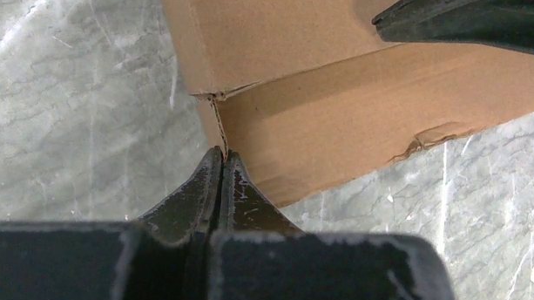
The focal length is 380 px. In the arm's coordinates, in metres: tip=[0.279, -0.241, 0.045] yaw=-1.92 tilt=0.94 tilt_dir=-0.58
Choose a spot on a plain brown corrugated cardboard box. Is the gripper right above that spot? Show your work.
Plain brown corrugated cardboard box: at (326, 101)
Where the gripper would land: (209, 150)
Offset right in the picture ≈ 0.055 m
Offset up in the picture ≈ 0.024 m
Picture right, in the arm's axes = (cos(yaw), sin(yaw)) = (cos(-1.92), sin(-1.92)) = (-0.342, -0.940)
Picture up, in the arm's axes = (-sin(yaw), cos(yaw)) = (0.940, -0.342)
Move = offset right · picture right + offset up · picture up = 0.055 · (-0.342, -0.940) + 0.024 · (0.940, -0.342) = (0.004, -0.060) m
New position = tip + move = (0.279, -0.241) + (0.004, -0.060) = (0.283, -0.301) m
Distance to move = √(0.004² + (-0.060)²) = 0.060 m
Lined up (within 0.02 m)? 0.060 ≥ 0.02, so no
